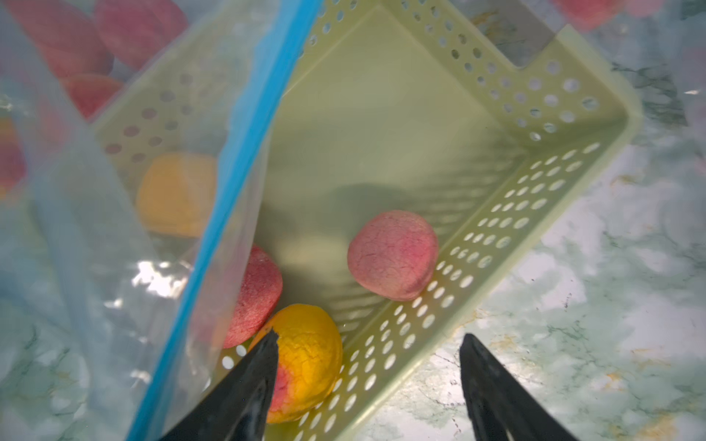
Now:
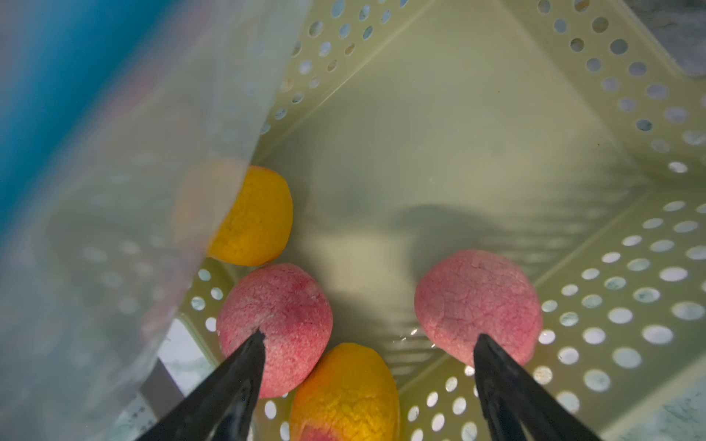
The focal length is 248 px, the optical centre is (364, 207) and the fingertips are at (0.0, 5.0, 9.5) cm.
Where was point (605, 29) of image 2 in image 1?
[465, 41]
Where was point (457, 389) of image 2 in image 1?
[387, 326]
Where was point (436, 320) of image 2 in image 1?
[357, 260]
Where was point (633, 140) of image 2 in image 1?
[506, 120]
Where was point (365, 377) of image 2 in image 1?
[306, 320]
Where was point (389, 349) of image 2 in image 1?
[336, 308]
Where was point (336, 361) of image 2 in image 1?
[284, 312]
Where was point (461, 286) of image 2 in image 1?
[373, 231]
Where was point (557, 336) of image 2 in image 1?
[453, 265]
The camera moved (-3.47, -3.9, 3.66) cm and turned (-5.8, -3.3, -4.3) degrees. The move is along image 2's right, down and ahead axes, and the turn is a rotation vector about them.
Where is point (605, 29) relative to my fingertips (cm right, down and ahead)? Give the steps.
Match in image 1: (465, 41)
Lens distortion: small
Corrected for the turn = (465, 41) rotated by (5.8, 3.3, 4.3) degrees = (505, 6)
Parallax in x = 505 - 605 = -100 px
Pixels from centre = 505 - 364 = 141 px
Depth = (focal length × move right - pixels from centre × move ahead) / parallax = (248 × (-3.47) - 141 × 3.66) / (-100) = (-860.56 - 516.06) / (-100) = -1376.62 / (-100) = 13.8 cm
Right of the camera ≈ 13.5 cm
Down from the camera ≈ -9.4 cm
From the fingertips = (right, down, depth) - fingertips = (13.5, -9.4, 13.8) - (0.0, 5.0, 9.5) = (13.5, -14.4, 4.3) cm
Would closing now pinch that exact spot? no
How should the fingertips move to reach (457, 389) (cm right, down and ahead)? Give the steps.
Match in image 1: (387, 326)
Lens distortion: small
Corrected for the turn = (387, 326) rotated by (5.8, 3.3, 4.3) degrees = (392, 299)
Parallax in y = 299 - 389 = -90 px
Pixels from centre = 299 - 207 = 92 px
Depth = (focal length × move down - pixels from centre × move ahead) / parallax = (248 × (-3.9) - 92 × 3.66) / (-90) = (-967.2 - 336.72) / (-90) = -1303.92 / (-90) = 14.5 cm
Right of the camera ≈ 5.4 cm
Down from the camera ≈ 10.0 cm
From the fingertips = (right, down, depth) - fingertips = (5.4, 10.0, 14.5) - (0.0, 5.0, 9.5) = (5.4, 5.0, 5.0) cm
Would closing now pinch that exact spot? no
